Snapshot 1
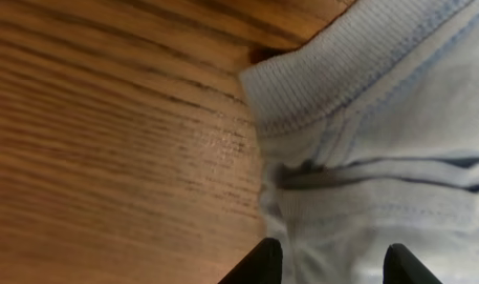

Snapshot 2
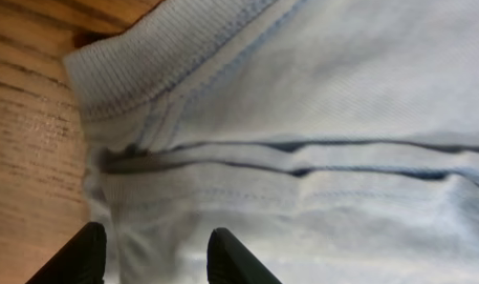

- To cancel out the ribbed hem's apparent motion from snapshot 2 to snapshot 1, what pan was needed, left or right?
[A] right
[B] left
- A
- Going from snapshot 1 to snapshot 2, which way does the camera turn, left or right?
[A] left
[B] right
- B
